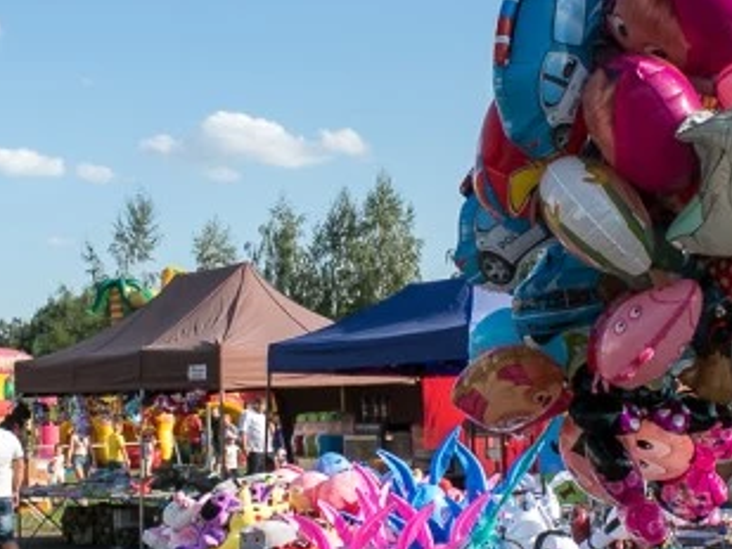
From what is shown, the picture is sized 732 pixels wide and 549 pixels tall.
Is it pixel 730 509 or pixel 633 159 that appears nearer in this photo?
pixel 633 159

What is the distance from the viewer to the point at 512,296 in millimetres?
4206

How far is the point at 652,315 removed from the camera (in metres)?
3.45

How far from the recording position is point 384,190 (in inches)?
1765

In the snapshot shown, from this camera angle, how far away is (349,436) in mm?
15017

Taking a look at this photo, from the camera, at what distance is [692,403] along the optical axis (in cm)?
405

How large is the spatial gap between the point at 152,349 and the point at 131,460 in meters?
9.49

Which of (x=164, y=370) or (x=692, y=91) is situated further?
(x=164, y=370)

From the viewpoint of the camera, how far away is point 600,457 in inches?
163

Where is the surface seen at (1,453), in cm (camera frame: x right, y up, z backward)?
(-312, -154, -1085)

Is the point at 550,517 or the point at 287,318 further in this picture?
the point at 287,318

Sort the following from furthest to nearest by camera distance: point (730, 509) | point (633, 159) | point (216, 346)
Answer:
point (216, 346) > point (730, 509) > point (633, 159)

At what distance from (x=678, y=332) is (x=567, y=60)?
0.84 metres

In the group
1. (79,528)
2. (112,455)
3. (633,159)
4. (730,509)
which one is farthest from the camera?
(112,455)

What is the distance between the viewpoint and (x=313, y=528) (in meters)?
4.88

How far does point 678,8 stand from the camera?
3.32m

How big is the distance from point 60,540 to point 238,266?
4.38 meters

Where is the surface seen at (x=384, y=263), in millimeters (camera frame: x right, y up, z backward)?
(680, 356, -43672)

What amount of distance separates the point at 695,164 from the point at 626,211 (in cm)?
22

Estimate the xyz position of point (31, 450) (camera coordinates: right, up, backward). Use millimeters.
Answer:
(-5883, -3125, -22307)

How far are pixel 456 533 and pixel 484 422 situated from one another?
69 cm

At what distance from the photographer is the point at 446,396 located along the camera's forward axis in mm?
13368

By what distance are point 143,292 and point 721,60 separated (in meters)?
23.5
